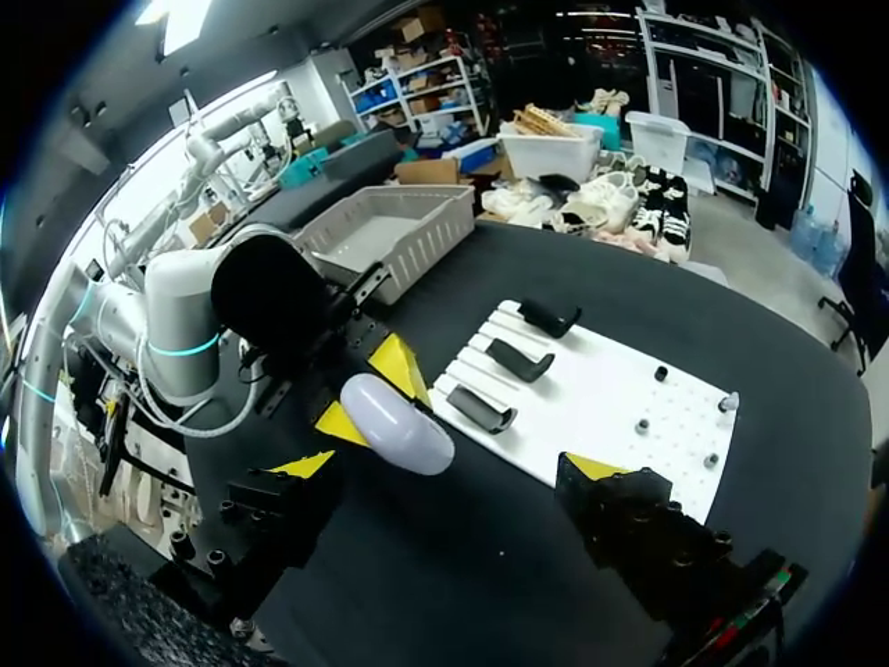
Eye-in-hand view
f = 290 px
Before the grasp: does the case fit within a 5 centimetres grip aperture? (Y/N)
Y.
Range to the case (centimeters)?
11
